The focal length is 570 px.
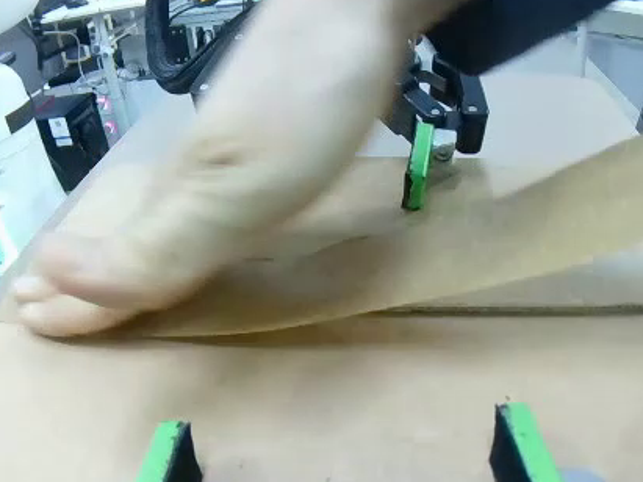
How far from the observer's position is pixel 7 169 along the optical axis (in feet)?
1.990

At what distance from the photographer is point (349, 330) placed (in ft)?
0.669

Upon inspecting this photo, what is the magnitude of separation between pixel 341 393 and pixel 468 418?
4.1 cm

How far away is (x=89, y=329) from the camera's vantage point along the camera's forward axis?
20.6 centimetres

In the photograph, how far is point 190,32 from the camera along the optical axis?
1916mm

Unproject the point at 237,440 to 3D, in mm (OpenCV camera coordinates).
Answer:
(-26, 61, 164)

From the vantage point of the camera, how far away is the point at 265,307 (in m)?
0.209

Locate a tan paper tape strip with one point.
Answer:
(568, 229)

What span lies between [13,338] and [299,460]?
5.36 inches

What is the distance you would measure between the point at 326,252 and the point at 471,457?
0.107 metres

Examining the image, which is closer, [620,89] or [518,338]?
[518,338]

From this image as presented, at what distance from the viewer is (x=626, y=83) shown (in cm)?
295.7

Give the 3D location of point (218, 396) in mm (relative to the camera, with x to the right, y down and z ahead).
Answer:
(-34, 51, 180)

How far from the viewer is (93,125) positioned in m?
1.997

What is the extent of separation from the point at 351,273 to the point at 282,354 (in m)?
0.045

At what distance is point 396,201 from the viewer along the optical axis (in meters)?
0.267

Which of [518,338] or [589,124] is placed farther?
[589,124]

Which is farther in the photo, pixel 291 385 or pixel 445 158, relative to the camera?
pixel 445 158
